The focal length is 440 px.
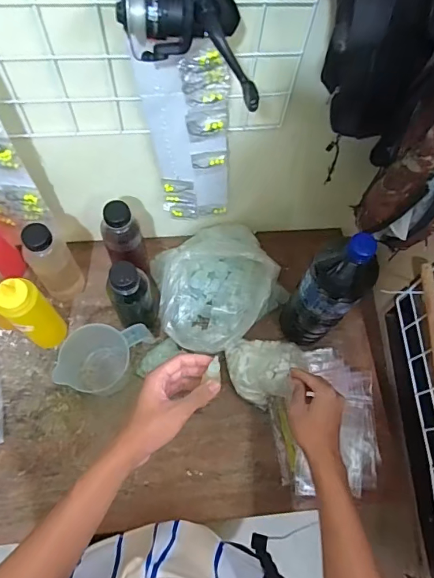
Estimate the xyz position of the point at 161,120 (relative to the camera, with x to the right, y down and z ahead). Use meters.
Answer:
(-0.068, -0.206, 0.534)

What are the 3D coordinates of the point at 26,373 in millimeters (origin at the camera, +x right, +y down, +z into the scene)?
(-318, 141, 727)

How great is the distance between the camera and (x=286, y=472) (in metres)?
0.687

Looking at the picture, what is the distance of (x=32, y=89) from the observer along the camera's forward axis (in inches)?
19.75

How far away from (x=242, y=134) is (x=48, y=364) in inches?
19.15

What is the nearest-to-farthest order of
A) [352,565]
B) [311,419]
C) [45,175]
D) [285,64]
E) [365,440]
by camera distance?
[352,565]
[285,64]
[311,419]
[45,175]
[365,440]

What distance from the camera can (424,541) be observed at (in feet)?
2.403

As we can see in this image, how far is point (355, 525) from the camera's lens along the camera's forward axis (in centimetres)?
47.0

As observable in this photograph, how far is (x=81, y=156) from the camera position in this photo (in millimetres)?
622

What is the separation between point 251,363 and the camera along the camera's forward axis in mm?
696

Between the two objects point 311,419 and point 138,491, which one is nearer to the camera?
point 311,419

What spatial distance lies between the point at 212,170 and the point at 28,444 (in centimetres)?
51.2

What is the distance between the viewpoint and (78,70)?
1.602ft

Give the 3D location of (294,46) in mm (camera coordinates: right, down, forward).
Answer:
(85, -267, 480)

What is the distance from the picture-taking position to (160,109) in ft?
1.693

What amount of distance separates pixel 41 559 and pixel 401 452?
0.648 meters

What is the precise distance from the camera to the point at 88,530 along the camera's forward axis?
439 mm

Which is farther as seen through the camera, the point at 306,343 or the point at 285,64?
the point at 306,343

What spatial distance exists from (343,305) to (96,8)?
0.439 meters

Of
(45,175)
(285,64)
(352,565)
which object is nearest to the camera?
(352,565)

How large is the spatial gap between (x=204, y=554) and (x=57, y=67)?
57.3cm

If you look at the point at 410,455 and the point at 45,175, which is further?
the point at 410,455

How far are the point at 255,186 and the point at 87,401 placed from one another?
44.5 centimetres
